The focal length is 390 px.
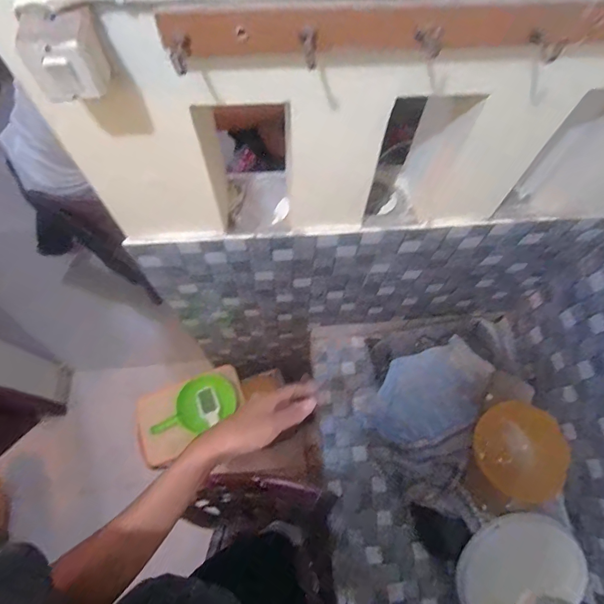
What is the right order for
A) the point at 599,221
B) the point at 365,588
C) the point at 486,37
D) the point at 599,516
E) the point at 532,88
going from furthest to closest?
the point at 365,588
the point at 599,516
the point at 599,221
the point at 532,88
the point at 486,37

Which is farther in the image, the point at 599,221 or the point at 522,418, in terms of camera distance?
the point at 522,418

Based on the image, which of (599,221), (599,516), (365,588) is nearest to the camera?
(599,221)

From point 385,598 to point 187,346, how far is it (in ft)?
4.85

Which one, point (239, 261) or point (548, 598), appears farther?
point (548, 598)

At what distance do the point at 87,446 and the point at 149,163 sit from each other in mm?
1922

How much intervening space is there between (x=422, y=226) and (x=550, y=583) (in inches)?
37.37

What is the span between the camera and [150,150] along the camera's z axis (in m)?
0.55

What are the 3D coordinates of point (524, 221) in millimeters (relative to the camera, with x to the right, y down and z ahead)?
(410, -149, 716)

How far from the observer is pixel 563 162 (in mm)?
676

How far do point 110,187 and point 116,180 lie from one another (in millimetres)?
18

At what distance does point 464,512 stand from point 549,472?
219mm

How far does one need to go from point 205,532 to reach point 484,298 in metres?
0.97

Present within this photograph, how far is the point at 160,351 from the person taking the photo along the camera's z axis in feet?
6.85

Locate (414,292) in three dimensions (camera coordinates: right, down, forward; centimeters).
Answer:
(28.3, -2.5, 97.6)

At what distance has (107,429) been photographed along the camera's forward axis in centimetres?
201.6

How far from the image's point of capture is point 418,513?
3.268ft

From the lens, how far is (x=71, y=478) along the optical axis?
1943 mm

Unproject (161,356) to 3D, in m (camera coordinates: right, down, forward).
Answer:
(-0.756, 0.294, 2.078)

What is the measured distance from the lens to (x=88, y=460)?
6.503ft

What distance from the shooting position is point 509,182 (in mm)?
625

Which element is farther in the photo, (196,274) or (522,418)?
(522,418)

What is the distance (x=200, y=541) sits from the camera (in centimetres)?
102.4
